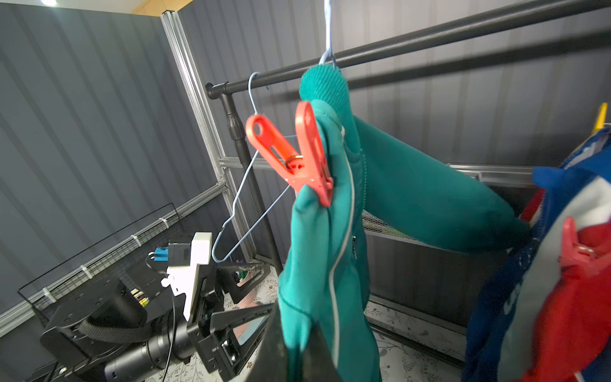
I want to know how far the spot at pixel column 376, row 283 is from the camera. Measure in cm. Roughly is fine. 74 cm
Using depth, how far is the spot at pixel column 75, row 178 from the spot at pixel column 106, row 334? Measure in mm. 504 mm
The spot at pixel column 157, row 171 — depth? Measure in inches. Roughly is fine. 27 in
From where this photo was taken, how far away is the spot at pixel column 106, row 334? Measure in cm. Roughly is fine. 22 cm
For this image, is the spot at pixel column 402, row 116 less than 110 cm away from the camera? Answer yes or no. yes
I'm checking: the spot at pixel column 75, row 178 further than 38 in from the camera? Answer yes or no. no
